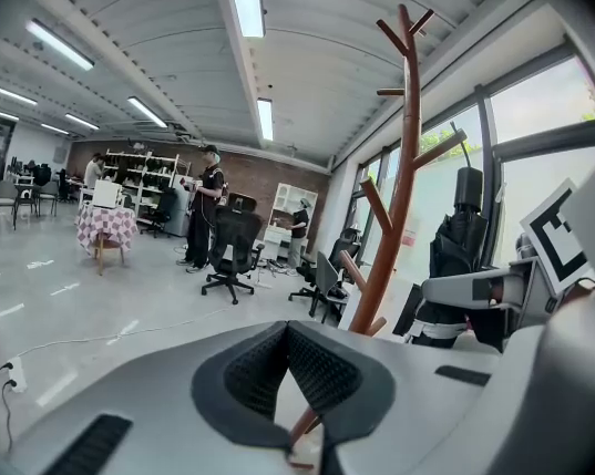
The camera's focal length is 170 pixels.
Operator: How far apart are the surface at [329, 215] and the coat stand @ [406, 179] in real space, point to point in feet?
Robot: 11.7 ft.
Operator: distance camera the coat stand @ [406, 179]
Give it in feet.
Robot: 0.8 ft.
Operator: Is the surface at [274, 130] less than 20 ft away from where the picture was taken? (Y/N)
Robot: Y.
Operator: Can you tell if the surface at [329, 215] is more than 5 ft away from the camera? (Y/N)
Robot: Y.
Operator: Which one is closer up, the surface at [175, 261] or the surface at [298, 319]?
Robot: The surface at [298, 319].
